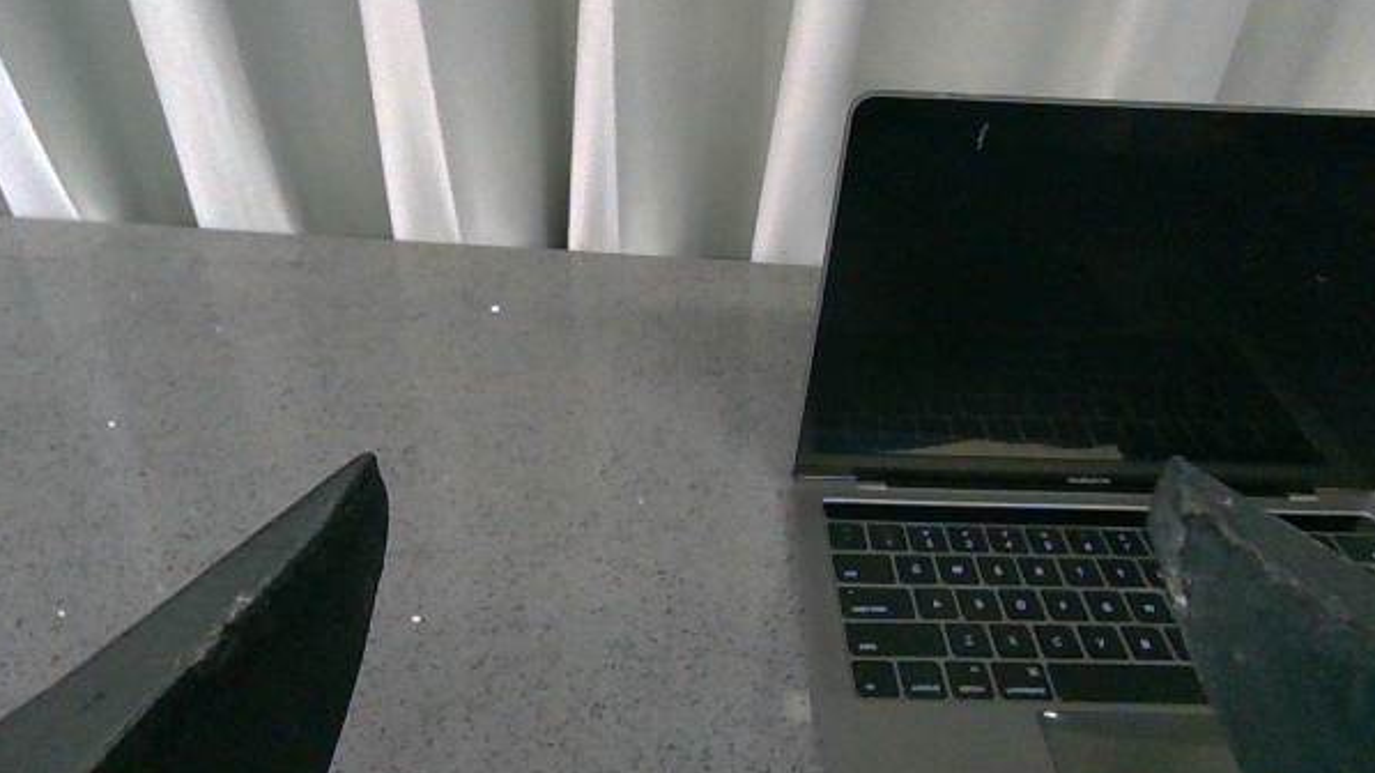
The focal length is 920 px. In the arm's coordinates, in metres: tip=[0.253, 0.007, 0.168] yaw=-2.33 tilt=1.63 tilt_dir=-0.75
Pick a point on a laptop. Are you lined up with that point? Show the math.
Laptop: at (1001, 583)
Where the gripper would land if lowered straight down: below the picture
Gap right in the picture: about 0.144 m
Gap up in the picture: about 0.228 m
Picture right, in the arm's axes = (cos(yaw), sin(yaw)) = (cos(-2.33), sin(-2.33)) = (-0.688, -0.725)
Picture up, in the arm's axes = (-sin(yaw), cos(yaw)) = (0.725, -0.688)
Move = gap right * picture right + gap up * picture up = 0.144 * (-0.688, -0.725) + 0.228 * (0.725, -0.688) = (0.066, -0.261) m
Goal = tip + move = (0.253, 0.007) + (0.066, -0.261) = (0.319, -0.254) m
Distance to move = sqrt(0.066^2 + (-0.261)^2) = 0.269 m
Lined up (within 0.02 m)? 0.269 >= 0.02, so no
